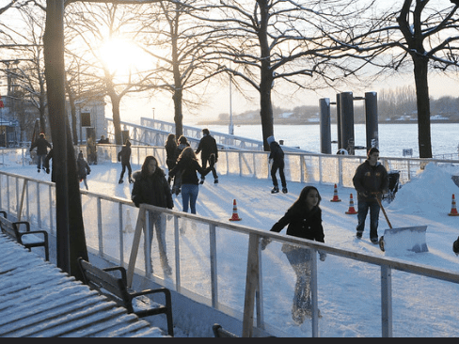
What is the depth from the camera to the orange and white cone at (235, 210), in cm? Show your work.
Edge pixels: (233, 199), (239, 221)
Real size across the view ≈ 43.7 cm
Size in the image = √((239 − 233)² + (221 − 199)²) = 23 px
Focal length ≈ 630 px
Distance from the camera = focal length × real size ÷ size in the image = 630 × 43.7 ÷ 23 = 1197.0 cm
